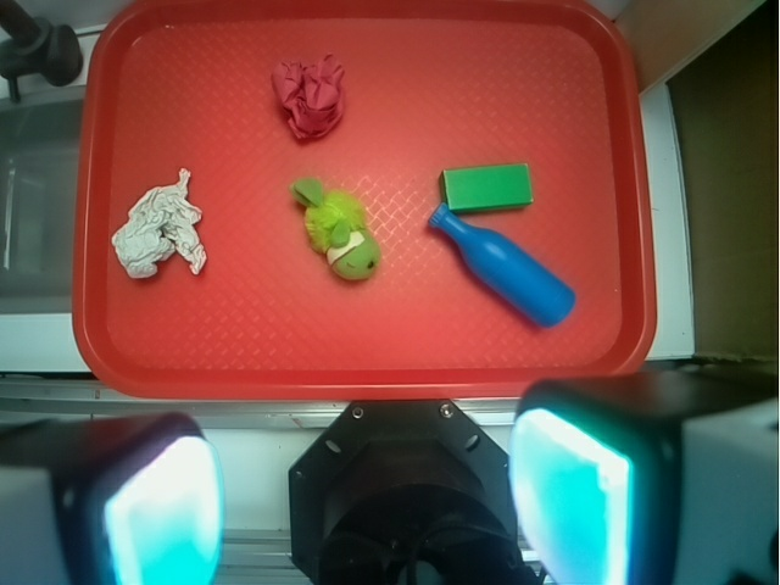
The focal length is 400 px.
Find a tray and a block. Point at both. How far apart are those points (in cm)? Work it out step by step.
Tray: pixel (366, 354), depth ≈ 28.2 cm
Block: pixel (488, 188), depth ≈ 27.2 cm
Gap across the image ≈ 14.1 cm
Depth gap = 28.2 − 27.2 = 1.0 cm
Total distance = √(gap across the image² + depth gap²) = √(14.1² + 1.0²) = 14.1 cm
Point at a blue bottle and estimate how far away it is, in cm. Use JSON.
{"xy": [502, 265], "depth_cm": 25.9}
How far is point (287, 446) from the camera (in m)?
0.28
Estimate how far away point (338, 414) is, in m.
0.28
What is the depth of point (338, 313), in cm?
28.3
